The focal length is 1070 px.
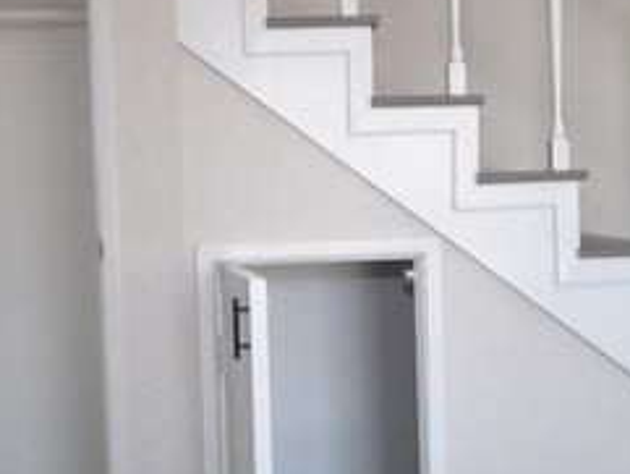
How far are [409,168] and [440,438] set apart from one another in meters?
0.68

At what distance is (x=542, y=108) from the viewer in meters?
3.31

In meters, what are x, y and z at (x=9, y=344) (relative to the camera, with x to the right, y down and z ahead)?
(-0.93, 0.32, 3.25)

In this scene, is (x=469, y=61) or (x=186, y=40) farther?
(x=469, y=61)

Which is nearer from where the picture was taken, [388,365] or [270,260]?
[270,260]

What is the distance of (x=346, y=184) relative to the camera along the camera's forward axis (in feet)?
8.68

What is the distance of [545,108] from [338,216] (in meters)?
0.99

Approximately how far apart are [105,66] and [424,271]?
36.4 inches

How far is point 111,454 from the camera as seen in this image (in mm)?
2634

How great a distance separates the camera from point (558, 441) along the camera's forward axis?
2699mm

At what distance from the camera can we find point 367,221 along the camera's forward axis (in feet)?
8.70

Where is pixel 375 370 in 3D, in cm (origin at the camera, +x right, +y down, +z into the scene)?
(19, 42, 338)

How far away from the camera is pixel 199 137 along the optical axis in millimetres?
2632

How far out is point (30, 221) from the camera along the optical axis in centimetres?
322

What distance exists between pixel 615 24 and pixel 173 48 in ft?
4.87

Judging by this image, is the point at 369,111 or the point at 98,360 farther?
the point at 98,360

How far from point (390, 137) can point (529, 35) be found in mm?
901

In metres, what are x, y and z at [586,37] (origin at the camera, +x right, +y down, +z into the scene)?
(0.85, -0.62, 3.30)

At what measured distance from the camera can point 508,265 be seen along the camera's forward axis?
2.65 m

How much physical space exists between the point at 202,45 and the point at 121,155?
332 millimetres

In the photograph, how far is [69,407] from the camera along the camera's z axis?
327 centimetres
